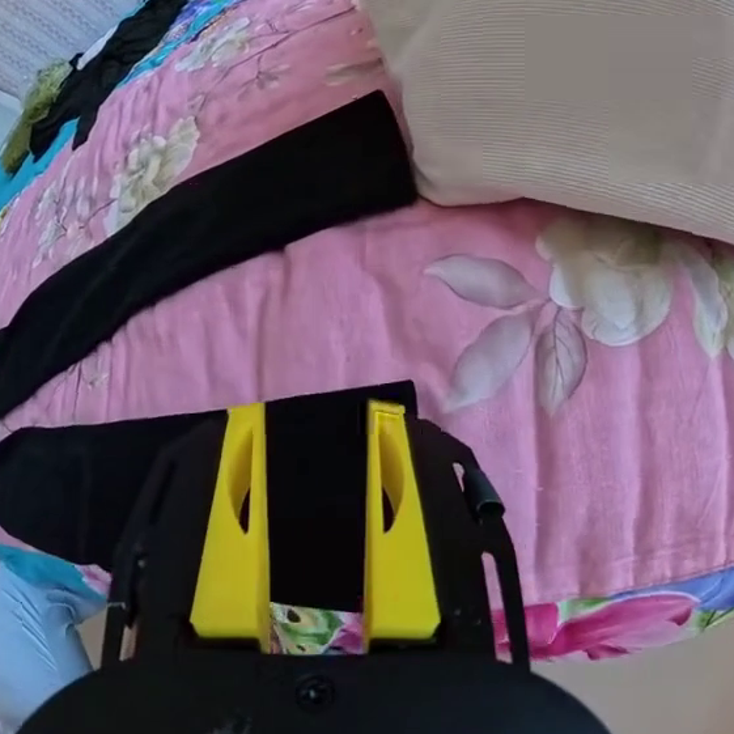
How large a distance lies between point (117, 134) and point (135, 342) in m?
0.486

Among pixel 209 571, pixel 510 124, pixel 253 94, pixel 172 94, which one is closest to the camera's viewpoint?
pixel 209 571

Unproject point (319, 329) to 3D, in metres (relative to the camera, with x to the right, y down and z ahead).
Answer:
(-0.029, -0.024, 0.228)

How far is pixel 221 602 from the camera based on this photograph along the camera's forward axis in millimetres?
55

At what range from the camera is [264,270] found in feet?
0.851

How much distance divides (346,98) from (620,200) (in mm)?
257

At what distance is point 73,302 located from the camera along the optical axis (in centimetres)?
35.9

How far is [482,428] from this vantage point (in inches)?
7.22

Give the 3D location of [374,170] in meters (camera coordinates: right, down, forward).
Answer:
(0.008, -0.136, 0.239)

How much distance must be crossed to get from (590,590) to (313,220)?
28.3cm

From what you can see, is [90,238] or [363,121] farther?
[90,238]

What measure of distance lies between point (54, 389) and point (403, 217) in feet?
1.486

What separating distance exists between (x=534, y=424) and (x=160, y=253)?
335 millimetres

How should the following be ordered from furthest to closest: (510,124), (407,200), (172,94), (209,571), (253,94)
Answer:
(172,94)
(253,94)
(407,200)
(510,124)
(209,571)

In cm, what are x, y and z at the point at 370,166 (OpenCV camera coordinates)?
(0.6, -14.1, 24.1)

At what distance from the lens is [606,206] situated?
155 mm

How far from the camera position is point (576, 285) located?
0.184m

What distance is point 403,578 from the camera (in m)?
0.064

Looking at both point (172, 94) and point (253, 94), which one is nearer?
point (253, 94)

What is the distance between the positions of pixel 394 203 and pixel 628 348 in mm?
163

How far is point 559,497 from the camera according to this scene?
16.6 cm

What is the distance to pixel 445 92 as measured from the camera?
177 mm

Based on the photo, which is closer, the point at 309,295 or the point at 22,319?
the point at 309,295
